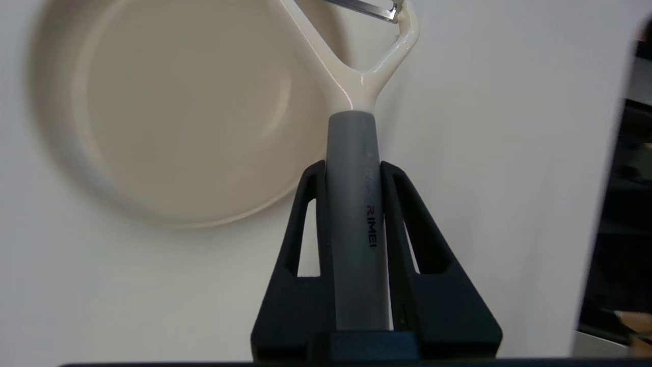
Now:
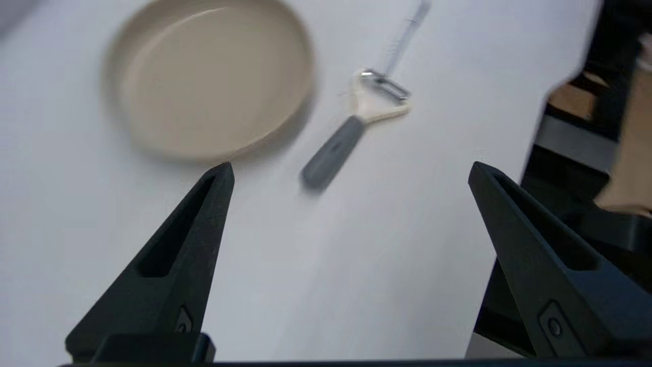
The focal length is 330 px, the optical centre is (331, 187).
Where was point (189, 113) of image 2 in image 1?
[166, 137]
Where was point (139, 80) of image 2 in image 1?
[80, 97]
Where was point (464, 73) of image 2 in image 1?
[528, 19]
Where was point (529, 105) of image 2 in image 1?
[617, 56]
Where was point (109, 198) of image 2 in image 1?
[91, 272]
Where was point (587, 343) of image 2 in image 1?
on the gripper
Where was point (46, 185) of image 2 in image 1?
out of view
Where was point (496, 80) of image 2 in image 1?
[572, 25]
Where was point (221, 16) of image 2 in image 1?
out of view
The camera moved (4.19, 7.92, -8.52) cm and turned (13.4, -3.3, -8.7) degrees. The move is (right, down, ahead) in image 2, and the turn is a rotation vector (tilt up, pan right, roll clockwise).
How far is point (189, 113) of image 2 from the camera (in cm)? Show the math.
Match in image 1: (166, 137)
Lens distortion: small
With the camera's turn undone = (166, 137) rotated by (-13.4, 3.3, 8.7) degrees = (195, 193)
Disparity in y = 193 - 113 = 80 px
Pixels from centre = 193 - 187 = 6 px
Depth = (focal length · move down - pixels from centre · move ahead) / disparity = (330 · 7.92 - 6 · (-8.52)) / 80 = (2613.6 - (-51.12)) / 80 = 2664.72 / 80 = 33.3 cm
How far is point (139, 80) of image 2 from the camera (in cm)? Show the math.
Match in image 1: (80, 97)
Lens distortion: small
With the camera's turn undone = (80, 97) rotated by (-13.4, 3.3, 8.7) degrees = (128, 146)
Disparity in y = 146 - 80 = 66 px
Pixels from centre = 146 - 187 = -41 px
Depth = (focal length · move down - pixels from centre · move ahead) / disparity = (330 · 7.92 - (-41) · (-8.52)) / 66 = (2613.6 - 349.32) / 66 = 2264.28 / 66 = 34.3 cm
